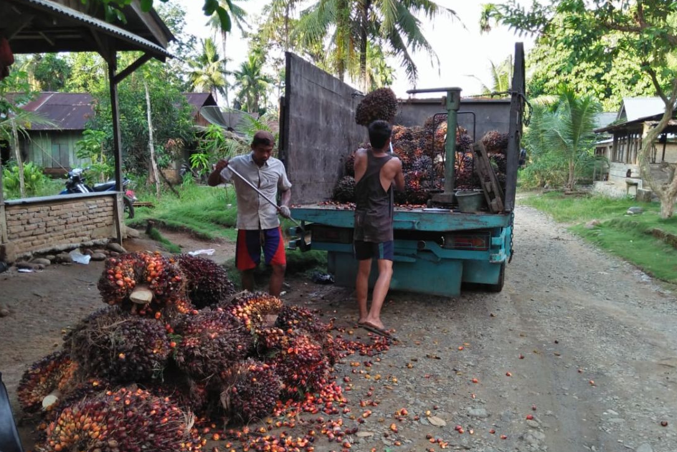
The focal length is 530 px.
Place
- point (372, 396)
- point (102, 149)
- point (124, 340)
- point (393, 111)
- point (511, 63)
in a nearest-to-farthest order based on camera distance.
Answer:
point (124, 340) → point (372, 396) → point (393, 111) → point (102, 149) → point (511, 63)

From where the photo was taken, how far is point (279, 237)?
5.11 metres

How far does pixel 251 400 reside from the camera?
3171mm

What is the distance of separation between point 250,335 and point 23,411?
142 cm

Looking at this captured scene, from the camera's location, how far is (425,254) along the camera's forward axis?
19.4 feet

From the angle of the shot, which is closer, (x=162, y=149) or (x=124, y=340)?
(x=124, y=340)

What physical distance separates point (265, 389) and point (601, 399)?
2389 mm

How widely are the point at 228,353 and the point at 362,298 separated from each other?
2198mm

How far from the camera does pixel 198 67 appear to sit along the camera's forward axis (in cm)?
3723

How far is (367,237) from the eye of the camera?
16.7 ft

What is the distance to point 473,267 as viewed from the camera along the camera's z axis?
6.17 metres

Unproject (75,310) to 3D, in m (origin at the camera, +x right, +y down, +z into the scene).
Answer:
(-2.89, 0.92, 5.76)

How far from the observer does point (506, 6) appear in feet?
42.4

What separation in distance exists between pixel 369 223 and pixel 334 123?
2.22m

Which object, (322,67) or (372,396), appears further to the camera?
(322,67)

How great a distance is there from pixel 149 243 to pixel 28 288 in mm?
2888

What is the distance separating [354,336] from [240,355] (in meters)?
1.83

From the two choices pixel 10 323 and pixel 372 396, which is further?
pixel 10 323

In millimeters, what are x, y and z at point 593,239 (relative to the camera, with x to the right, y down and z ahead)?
(5873, 303, 12221)

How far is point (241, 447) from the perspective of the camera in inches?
118

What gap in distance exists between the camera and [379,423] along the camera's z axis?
10.9 ft

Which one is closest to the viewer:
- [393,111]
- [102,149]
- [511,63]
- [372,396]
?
[372,396]

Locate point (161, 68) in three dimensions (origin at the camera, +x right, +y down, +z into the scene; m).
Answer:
(-5.92, -5.25, 17.66)
